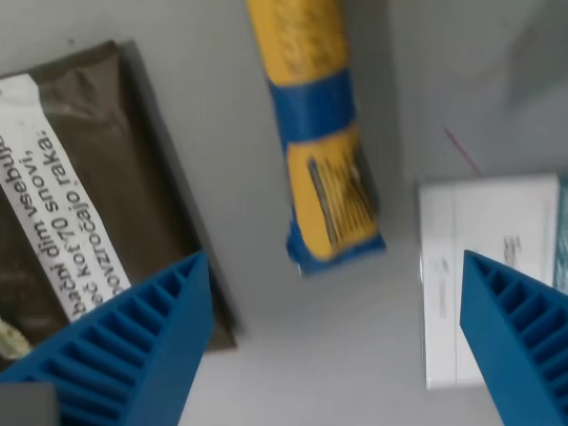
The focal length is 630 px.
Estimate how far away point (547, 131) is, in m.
0.266
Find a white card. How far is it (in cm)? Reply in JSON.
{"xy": [486, 218], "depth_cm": 28.2}
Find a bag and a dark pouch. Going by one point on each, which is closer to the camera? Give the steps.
Bag: at (320, 158), depth ≈ 23.9 cm
Dark pouch: at (93, 199), depth ≈ 27.8 cm
Depths: 23.9 < 27.8
Answer: bag
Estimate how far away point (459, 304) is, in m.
0.300
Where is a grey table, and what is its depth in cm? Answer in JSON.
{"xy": [346, 420], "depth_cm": 33.0}
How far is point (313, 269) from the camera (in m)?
0.265
